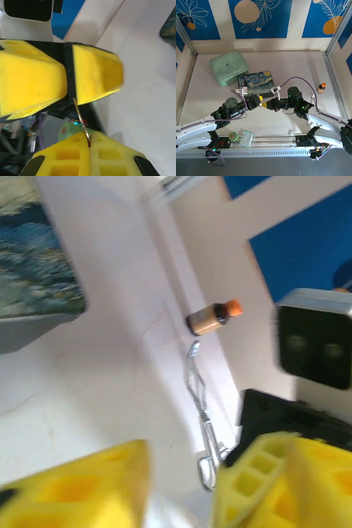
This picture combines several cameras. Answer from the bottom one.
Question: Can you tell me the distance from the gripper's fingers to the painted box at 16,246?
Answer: about 20.0 centimetres

